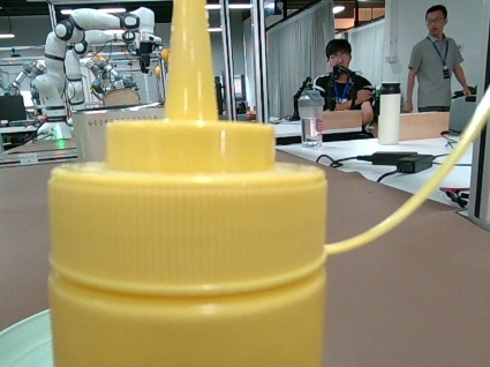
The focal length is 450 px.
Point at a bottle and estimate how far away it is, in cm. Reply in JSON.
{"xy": [189, 326], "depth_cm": 8.3}
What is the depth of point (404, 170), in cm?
102.3
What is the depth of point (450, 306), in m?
0.38
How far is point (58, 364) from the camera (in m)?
0.10
